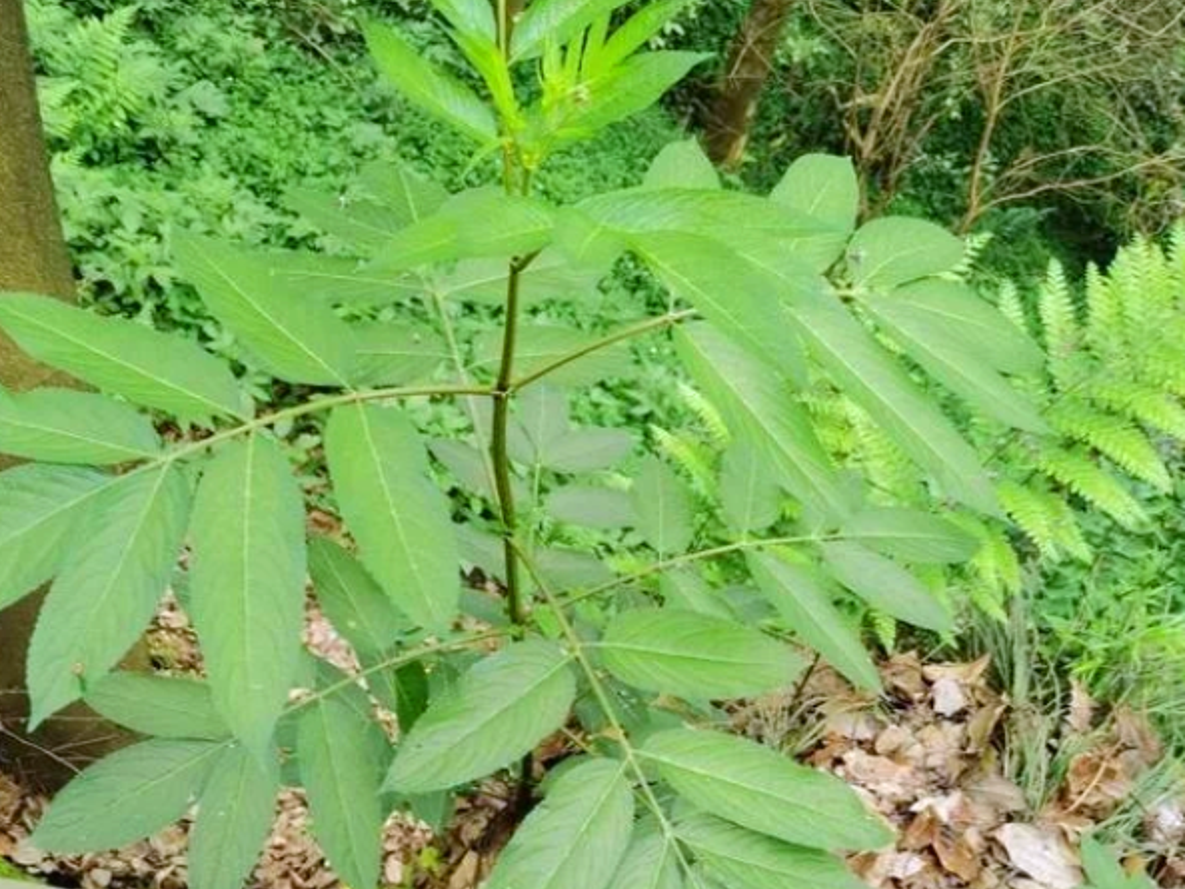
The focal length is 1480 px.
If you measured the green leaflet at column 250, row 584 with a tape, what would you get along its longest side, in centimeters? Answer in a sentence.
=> Measured along its longest side, the green leaflet at column 250, row 584 is about 11.5 centimeters.
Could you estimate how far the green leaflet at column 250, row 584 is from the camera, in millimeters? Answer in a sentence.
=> In camera coordinates, the green leaflet at column 250, row 584 has a depth of 522 millimeters.
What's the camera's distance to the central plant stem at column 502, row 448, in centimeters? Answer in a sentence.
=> The camera is separated from the central plant stem at column 502, row 448 by 65.4 centimeters.
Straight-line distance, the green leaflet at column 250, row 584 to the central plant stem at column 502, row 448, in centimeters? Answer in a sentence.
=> Taking depth into account, the green leaflet at column 250, row 584 and the central plant stem at column 502, row 448 are 16.6 centimeters apart.
